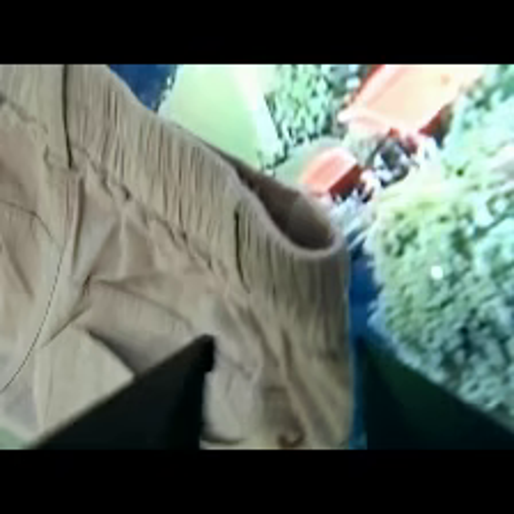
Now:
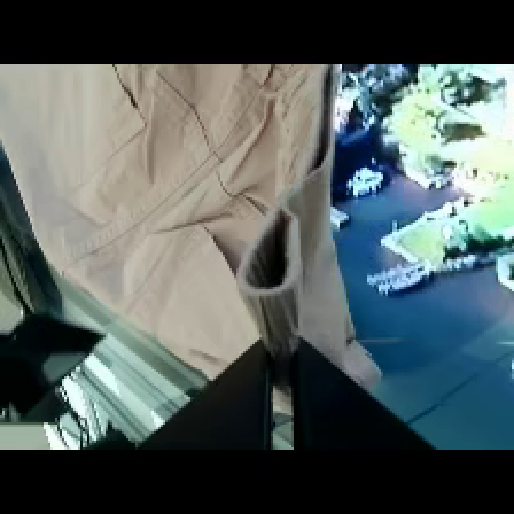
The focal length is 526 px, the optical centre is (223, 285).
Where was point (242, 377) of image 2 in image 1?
on the gripper
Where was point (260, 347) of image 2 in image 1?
on the gripper
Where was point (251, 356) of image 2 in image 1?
on the gripper
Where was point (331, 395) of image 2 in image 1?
on the gripper
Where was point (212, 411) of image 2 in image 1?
on the gripper
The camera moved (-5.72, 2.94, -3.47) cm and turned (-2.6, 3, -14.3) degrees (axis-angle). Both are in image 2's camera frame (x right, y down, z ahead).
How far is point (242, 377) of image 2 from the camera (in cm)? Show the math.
Same point in image 1: it moves with the camera, so can't triangulate
Depth ≈ 12.8 cm
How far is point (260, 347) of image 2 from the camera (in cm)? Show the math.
Same point in image 1: it moves with the camera, so can't triangulate
Depth ≈ 14.9 cm
